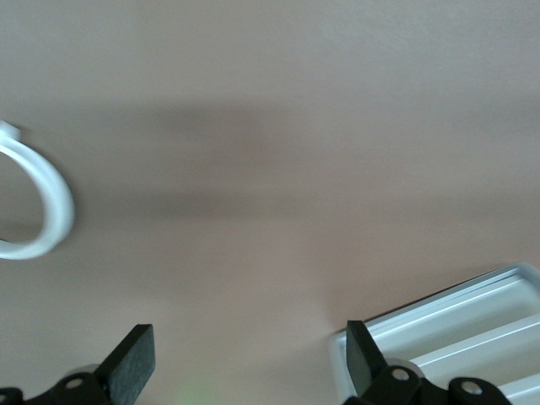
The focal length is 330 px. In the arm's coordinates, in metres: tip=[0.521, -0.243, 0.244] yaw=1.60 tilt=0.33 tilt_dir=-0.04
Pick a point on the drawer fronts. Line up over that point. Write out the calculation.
Drawer fronts: at (472, 325)
Spot straight below the gripper: (267, 174)
Offset right in the picture ≈ 0.263 m
Offset up in the picture ≈ -0.194 m
Picture right, in the arm's axes = (cos(yaw), sin(yaw)) = (cos(1.60), sin(1.60)) = (-0.029, 1.000)
Picture up, in the arm's axes = (-sin(yaw), cos(yaw)) = (-1.000, -0.029)
Move = offset right × picture right + offset up × picture up = 0.263 × (-0.029, 1.000) + (-0.194) × (-1.000, -0.029) = (0.186, 0.269) m
Target = tip + move = (0.521, -0.243) + (0.186, 0.269) = (0.707, 0.026) m
Distance to move = √(0.186² + 0.269²) = 0.327 m
Already lined up (within 0.02 m)? 0.327 ≥ 0.02, so no
